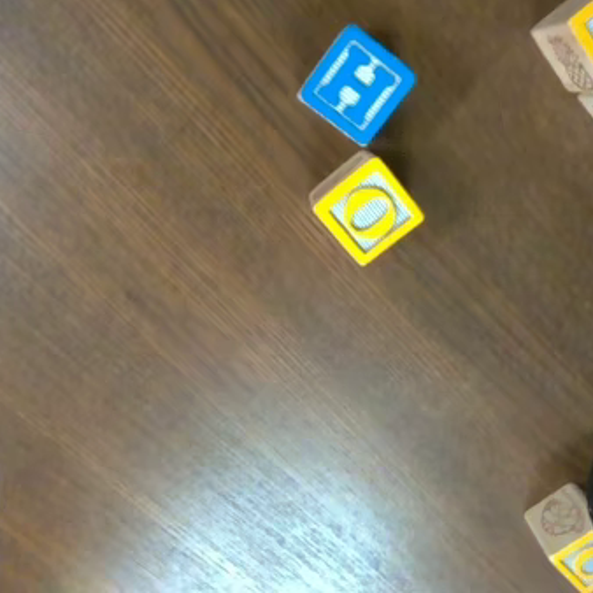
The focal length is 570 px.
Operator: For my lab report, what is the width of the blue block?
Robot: 2.9 cm
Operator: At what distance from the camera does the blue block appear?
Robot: 19.5 cm
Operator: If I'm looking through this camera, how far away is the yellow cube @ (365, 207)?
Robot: 20.9 cm
